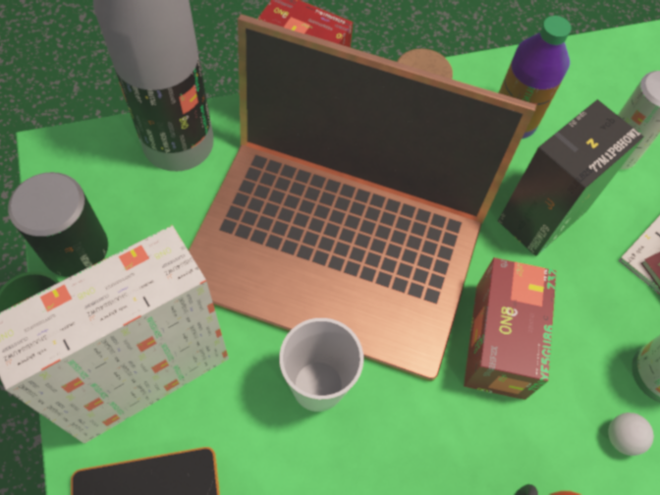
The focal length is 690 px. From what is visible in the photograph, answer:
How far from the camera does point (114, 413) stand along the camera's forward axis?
2.241 feet

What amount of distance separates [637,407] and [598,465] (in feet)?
0.266

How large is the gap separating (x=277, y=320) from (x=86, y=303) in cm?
25.4

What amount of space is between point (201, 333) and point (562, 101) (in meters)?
0.581

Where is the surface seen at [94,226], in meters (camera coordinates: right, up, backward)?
(-0.250, 0.023, -0.743)

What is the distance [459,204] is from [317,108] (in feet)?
0.655

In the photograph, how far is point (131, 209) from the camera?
82.3 centimetres

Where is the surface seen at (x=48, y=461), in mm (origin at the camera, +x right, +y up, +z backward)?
(-280, -213, -695)

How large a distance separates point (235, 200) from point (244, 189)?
0.062 feet

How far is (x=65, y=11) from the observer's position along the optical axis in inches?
72.46

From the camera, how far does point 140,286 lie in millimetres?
552

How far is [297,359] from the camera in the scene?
2.336ft

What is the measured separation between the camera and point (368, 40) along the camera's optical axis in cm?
184.4

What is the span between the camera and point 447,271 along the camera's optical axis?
793 millimetres

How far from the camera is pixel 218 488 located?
2.243 ft

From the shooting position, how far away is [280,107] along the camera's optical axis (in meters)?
0.781

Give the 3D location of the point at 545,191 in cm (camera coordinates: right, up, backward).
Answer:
(22.8, 6.0, -73.0)
